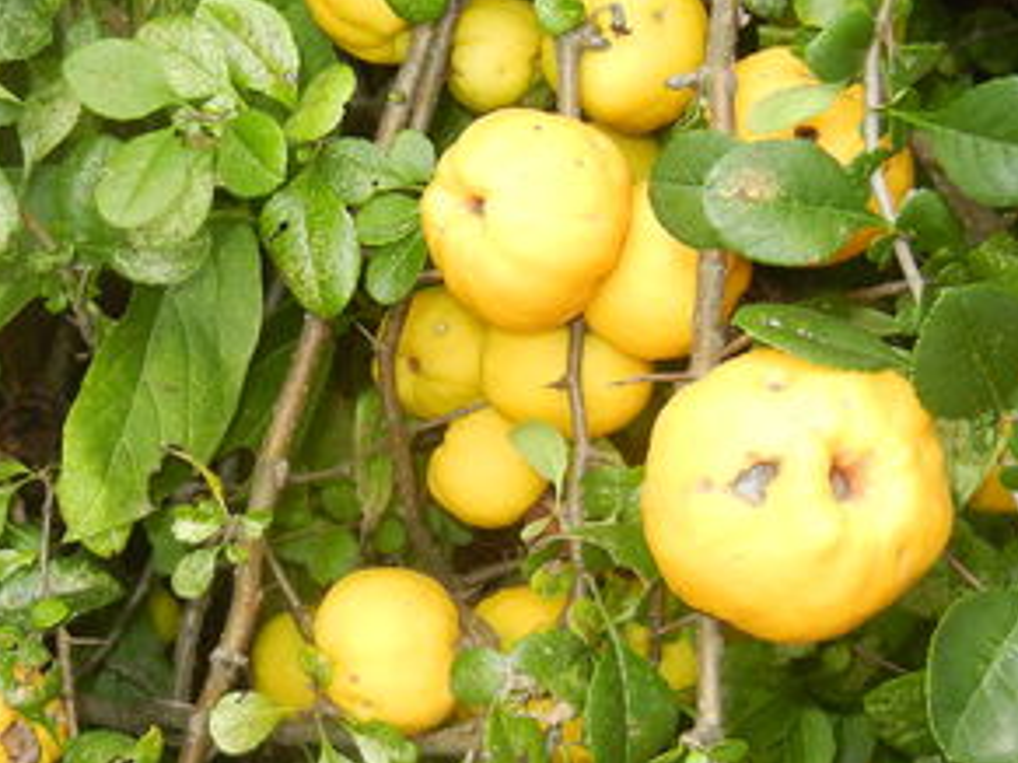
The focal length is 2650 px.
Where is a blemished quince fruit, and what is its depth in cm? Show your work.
Position in the image: (795, 495)
Edges: (641, 488), (953, 502)
Size in the image = sqrt((953 - 641)^2 + (502 - 488)^2) = 312 px
Real size: about 4.7 cm
Distance = focal length * real size / size in the image = 2650 * 4.7 / 312 = 39.9 cm
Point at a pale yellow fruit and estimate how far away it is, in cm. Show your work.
Position in the image: (526, 215)
Edges: (491, 327), (561, 113)
Size in the image = sqrt((561 - 491)^2 + (327 - 113)^2) = 225 px
Real size: about 3.7 cm
Distance = focal length * real size / size in the image = 2650 * 3.7 / 225 = 43.6 cm
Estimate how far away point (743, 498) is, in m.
0.40
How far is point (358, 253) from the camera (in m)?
0.47
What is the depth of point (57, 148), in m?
0.53
